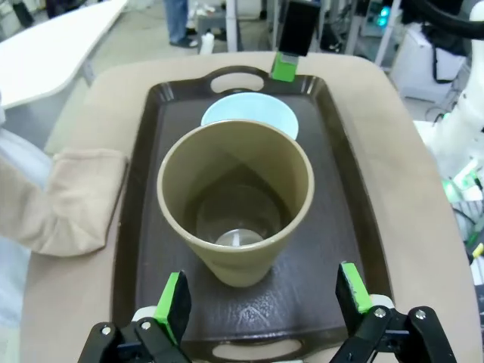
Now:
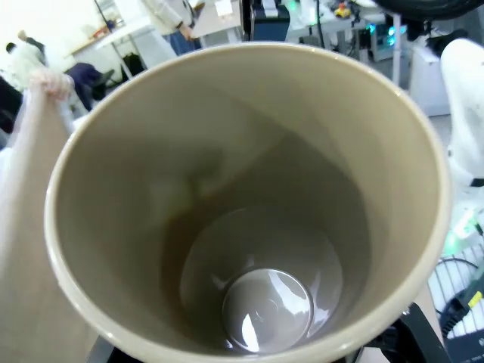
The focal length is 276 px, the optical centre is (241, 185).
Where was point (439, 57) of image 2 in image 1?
[430, 42]
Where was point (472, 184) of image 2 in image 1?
[481, 130]
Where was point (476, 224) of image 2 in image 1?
[476, 179]
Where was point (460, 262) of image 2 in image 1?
[458, 213]
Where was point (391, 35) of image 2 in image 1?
[383, 15]
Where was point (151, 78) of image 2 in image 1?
moved
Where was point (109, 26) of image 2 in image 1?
out of view
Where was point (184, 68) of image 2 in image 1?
moved
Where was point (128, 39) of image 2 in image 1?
out of view
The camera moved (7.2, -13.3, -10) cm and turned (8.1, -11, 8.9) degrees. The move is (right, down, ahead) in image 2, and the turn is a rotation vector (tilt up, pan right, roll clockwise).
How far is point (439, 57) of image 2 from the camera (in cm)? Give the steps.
Match in image 1: (430, 42)
Lens distortion: too large to triangulate
Depth by eye ~ 135.7 cm
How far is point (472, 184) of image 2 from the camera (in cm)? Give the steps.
Match in image 1: (481, 130)
Lens distortion: too large to triangulate
Depth by eye ~ 39.9 cm
